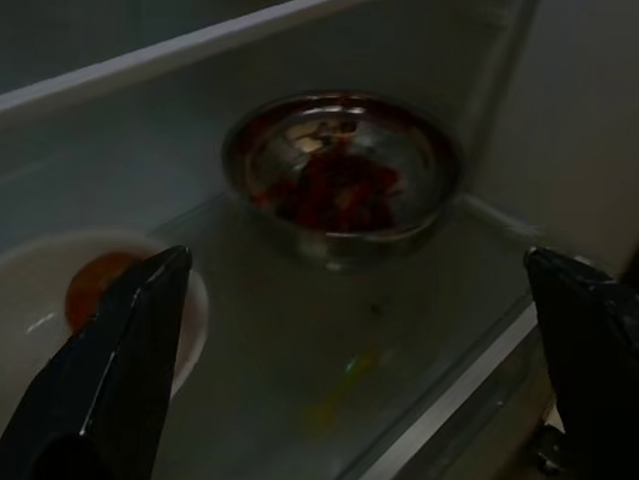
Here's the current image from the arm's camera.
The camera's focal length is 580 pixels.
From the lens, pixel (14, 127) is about 0.196 m away.
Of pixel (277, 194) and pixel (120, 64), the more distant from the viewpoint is pixel (277, 194).
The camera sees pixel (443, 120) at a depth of 0.494 m.
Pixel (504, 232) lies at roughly 0.503 m from the camera.
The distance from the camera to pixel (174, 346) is 0.098 m.
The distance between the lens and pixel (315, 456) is 0.384 m.
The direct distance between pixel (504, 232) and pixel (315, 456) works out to 0.251 m.
